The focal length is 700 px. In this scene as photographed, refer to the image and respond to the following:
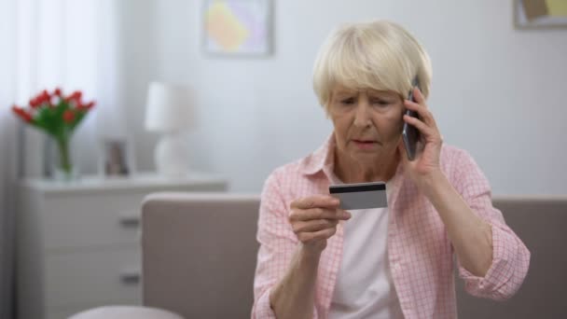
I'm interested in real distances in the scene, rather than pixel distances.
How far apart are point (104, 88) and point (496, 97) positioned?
1920mm

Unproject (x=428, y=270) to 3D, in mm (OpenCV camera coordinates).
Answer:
(292, 224, 1418)

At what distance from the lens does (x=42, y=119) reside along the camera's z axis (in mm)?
2834

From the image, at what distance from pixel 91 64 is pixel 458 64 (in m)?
1.81

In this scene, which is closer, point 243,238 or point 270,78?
point 243,238

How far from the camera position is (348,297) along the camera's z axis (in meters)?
1.42

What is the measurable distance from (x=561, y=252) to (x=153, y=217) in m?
0.99

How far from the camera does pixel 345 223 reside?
146cm

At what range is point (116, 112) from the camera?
329 centimetres

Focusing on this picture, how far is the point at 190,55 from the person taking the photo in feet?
11.1

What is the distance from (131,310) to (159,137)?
2.00m

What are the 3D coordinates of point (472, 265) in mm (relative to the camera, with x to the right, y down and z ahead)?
(350, 196, 1305)

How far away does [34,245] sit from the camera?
2863 mm

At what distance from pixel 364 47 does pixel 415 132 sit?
0.19 meters

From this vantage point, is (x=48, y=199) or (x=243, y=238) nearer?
(x=243, y=238)

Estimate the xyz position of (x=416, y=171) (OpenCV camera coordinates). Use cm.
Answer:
(26, 2, 136)

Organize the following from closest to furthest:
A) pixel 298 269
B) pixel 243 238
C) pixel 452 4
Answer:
pixel 298 269
pixel 243 238
pixel 452 4

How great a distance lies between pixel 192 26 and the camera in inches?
133

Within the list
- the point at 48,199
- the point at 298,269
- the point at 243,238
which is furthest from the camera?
the point at 48,199

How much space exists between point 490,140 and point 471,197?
0.68 metres

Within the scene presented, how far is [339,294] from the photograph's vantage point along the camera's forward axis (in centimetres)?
142

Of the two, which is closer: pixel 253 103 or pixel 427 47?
pixel 427 47

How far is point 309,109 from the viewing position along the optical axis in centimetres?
285
